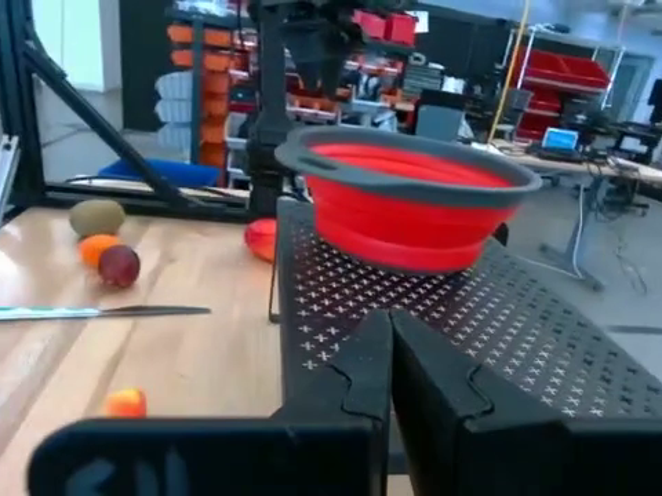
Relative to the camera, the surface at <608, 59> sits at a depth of 500.3 cm.
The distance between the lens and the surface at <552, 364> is 25.2 cm.
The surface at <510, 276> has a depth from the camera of 36.1 cm.
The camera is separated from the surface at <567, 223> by 416.8 cm.
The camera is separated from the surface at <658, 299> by 288.2 cm.
